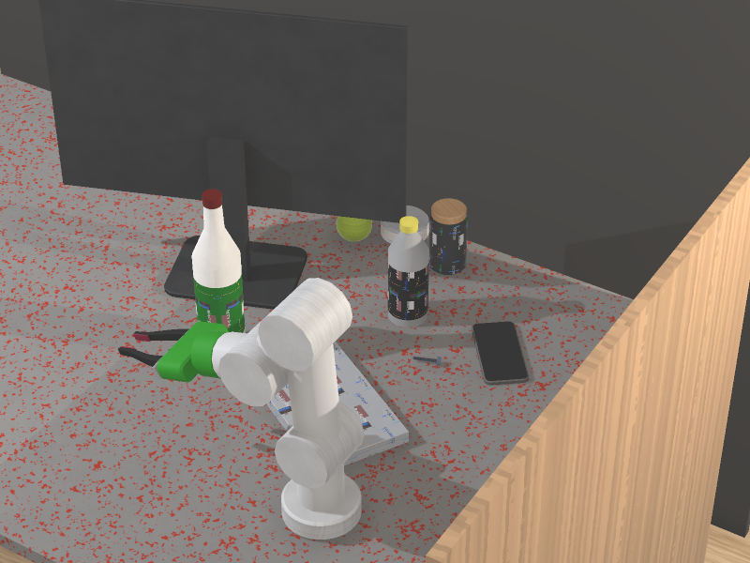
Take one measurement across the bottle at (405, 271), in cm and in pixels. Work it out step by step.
Real size ~ 6.5 cm
Opposite edges: (388, 271), (428, 271)
Size in the image = 428 - 388 = 40 px
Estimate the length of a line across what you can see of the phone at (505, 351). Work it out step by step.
Real size ~ 7.3 cm
Opposite edges: (478, 358), (521, 348)
Size in the image = sqrt((521 - 478)**2 + (358 - 348)**2) = 44 px
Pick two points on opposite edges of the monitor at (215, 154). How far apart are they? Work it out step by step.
Real size ~ 59.0 cm
Opposite edges: (59, 153), (406, 156)
Size in the image = sqrt((406 - 59)**2 + (156 - 153)**2) = 347 px
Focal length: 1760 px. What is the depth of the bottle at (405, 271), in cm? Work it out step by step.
Distance from the camera = focal length * real size / size in the image = 1760 * 6.5 / 40 = 286.0 cm
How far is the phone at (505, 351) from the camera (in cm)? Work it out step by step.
Distance from the camera = focal length * real size / size in the image = 1760 * 7.3 / 44 = 292.0 cm
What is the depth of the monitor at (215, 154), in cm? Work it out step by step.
Distance from the camera = focal length * real size / size in the image = 1760 * 59.0 / 347 = 299.3 cm
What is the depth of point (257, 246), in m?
3.07
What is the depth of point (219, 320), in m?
2.79
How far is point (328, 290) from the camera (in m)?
2.36
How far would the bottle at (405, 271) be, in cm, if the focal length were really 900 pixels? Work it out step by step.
Distance from the camera = focal length * real size / size in the image = 900 * 6.5 / 40 = 146.2 cm
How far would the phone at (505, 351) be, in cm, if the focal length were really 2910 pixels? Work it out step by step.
Distance from the camera = focal length * real size / size in the image = 2910 * 7.3 / 44 = 482.8 cm
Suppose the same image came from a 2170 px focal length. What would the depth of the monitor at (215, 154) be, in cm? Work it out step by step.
Distance from the camera = focal length * real size / size in the image = 2170 * 59.0 / 347 = 369.0 cm
